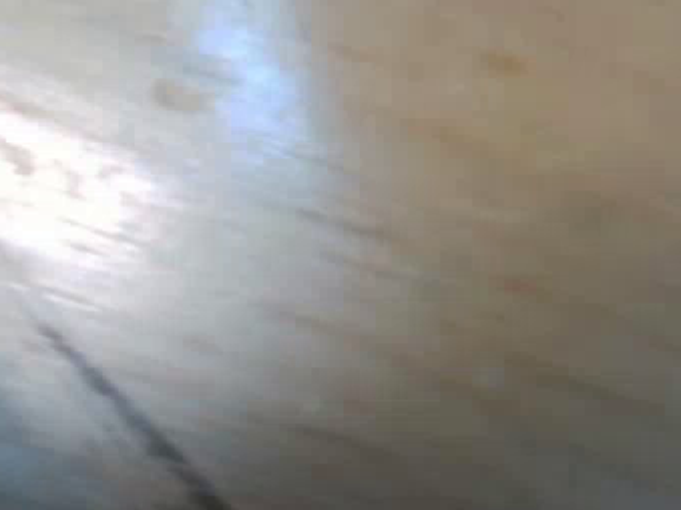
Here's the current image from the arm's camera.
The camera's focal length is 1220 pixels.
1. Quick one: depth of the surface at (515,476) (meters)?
Roughly 0.121m from the viewpoint.
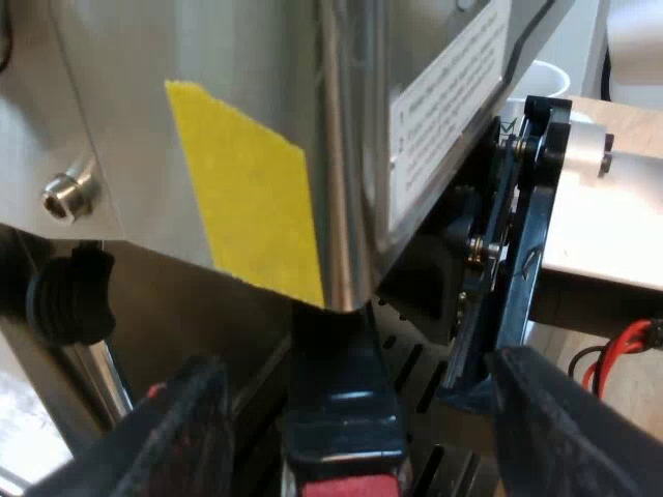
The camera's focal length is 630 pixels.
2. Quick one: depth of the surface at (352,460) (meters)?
Roughly 0.103m from the viewpoint.
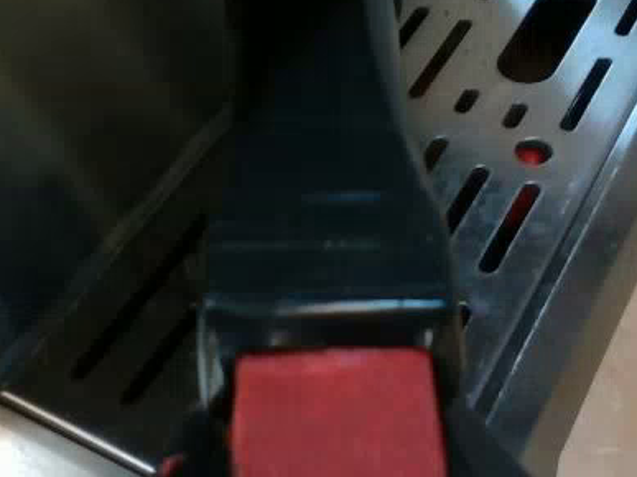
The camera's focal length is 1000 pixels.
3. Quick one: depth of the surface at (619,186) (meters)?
Roughly 0.291m from the viewpoint.
